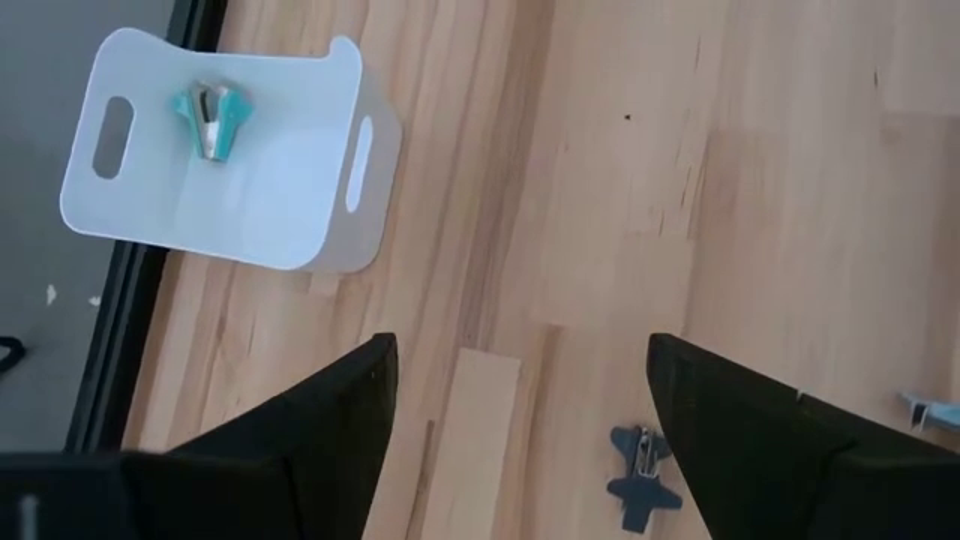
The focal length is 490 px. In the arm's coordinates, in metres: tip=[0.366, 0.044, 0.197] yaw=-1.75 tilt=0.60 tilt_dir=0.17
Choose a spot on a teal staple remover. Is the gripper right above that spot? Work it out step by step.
Teal staple remover: at (218, 120)
Going straight down, the gripper lands at: (576, 372)
Error right in the picture ≈ -0.254 m
Error up in the picture ≈ 0.187 m
Picture right, in the arm's axes = (cos(yaw), sin(yaw)) = (cos(-1.75), sin(-1.75)) = (-0.178, -0.984)
Picture up, in the arm's axes = (-sin(yaw), cos(yaw)) = (0.984, -0.178)
Move = error right × picture right + error up × picture up = -0.254 × (-0.178, -0.984) + 0.187 × (0.984, -0.178) = (0.229, 0.217) m
Goal = tip + move = (0.366, 0.044) + (0.229, 0.217) = (0.595, 0.261) m
Distance to move = √(0.229² + 0.217²) = 0.315 m
Lined up (within 0.02 m)? 0.315 ≥ 0.02, so no
